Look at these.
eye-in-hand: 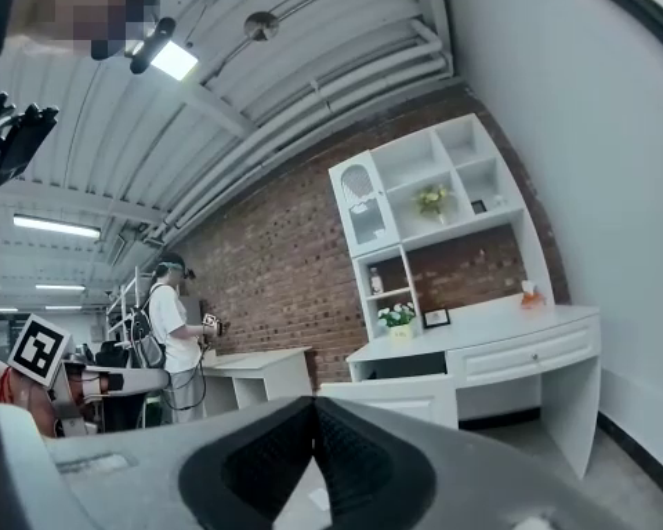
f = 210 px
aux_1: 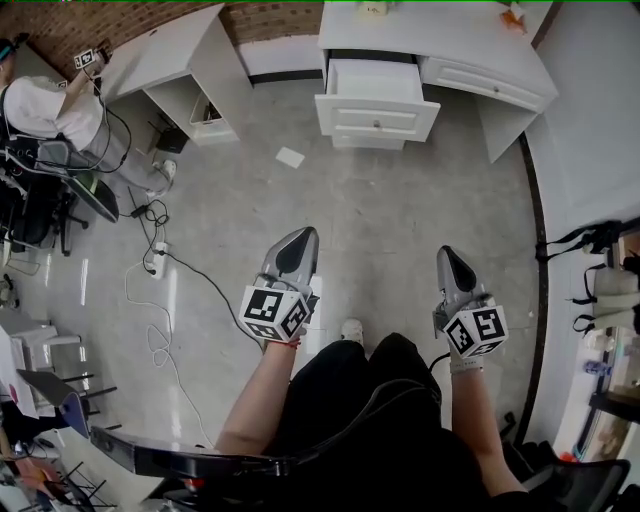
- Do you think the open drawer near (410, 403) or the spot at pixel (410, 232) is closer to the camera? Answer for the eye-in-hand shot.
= open drawer near (410, 403)
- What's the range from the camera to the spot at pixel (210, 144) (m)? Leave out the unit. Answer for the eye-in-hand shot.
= 1.89
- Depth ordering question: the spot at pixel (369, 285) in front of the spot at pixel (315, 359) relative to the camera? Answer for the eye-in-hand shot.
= yes
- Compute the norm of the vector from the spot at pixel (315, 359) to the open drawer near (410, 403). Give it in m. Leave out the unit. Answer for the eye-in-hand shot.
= 1.24
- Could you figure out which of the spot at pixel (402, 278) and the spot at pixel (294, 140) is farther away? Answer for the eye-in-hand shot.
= spot at pixel (294, 140)
